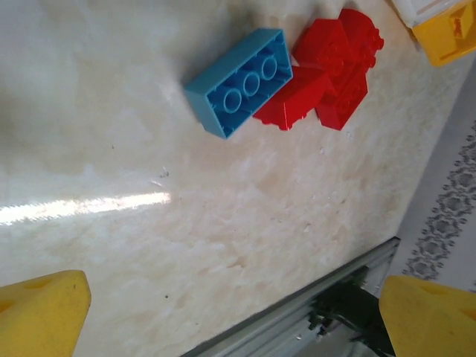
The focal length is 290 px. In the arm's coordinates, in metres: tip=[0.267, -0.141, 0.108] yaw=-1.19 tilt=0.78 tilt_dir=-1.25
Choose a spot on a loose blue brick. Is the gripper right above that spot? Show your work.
Loose blue brick: pixel (242, 81)
Spot straight below the gripper: (108, 184)
Error right in the picture ≈ 0.073 m
Error up in the picture ≈ 0.046 m
Picture right, in the arm's axes = (cos(yaw), sin(yaw)) = (cos(-1.19), sin(-1.19)) = (0.372, -0.928)
Picture up, in the arm's axes = (-sin(yaw), cos(yaw)) = (0.928, 0.372)
Move = error right * picture right + error up * picture up = 0.073 * (0.372, -0.928) + 0.046 * (0.928, 0.372) = (0.070, -0.051) m
New position = tip + move = (0.267, -0.141) + (0.070, -0.051) = (0.337, -0.192) m
Length of the move = sqrt(0.070^2 + (-0.051)^2) = 0.087 m
Lined up (within 0.02 m)? 0.087 >= 0.02, so no
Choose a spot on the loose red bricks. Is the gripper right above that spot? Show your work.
Loose red bricks: pixel (324, 76)
Spot straight below the gripper: (108, 184)
Error right in the picture ≈ 0.139 m
Error up in the picture ≈ 0.043 m
Picture right, in the arm's axes = (cos(yaw), sin(yaw)) = (cos(-1.19), sin(-1.19)) = (0.372, -0.928)
Picture up, in the arm's axes = (-sin(yaw), cos(yaw)) = (0.928, 0.372)
Move = error right * picture right + error up * picture up = 0.139 * (0.372, -0.928) + 0.043 * (0.928, 0.372) = (0.092, -0.113) m
New position = tip + move = (0.267, -0.141) + (0.092, -0.113) = (0.359, -0.254) m
Length of the move = sqrt(0.092^2 + (-0.113)^2) = 0.146 m
Lined up (within 0.02 m)? 0.146 >= 0.02, so no
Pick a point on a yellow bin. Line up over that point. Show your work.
Yellow bin: pixel (446, 33)
Spot straight below the gripper: (108, 184)
Error right in the picture ≈ 0.341 m
Error up in the picture ≈ 0.066 m
Picture right, in the arm's axes = (cos(yaw), sin(yaw)) = (cos(-1.19), sin(-1.19)) = (0.372, -0.928)
Picture up, in the arm's axes = (-sin(yaw), cos(yaw)) = (0.928, 0.372)
Move = error right * picture right + error up * picture up = 0.341 * (0.372, -0.928) + 0.066 * (0.928, 0.372) = (0.188, -0.292) m
New position = tip + move = (0.267, -0.141) + (0.188, -0.292) = (0.455, -0.433) m
Length of the move = sqrt(0.188^2 + (-0.292)^2) = 0.347 m
Lined up before the move (within 0.02 m)? 0.347 >= 0.02, so no
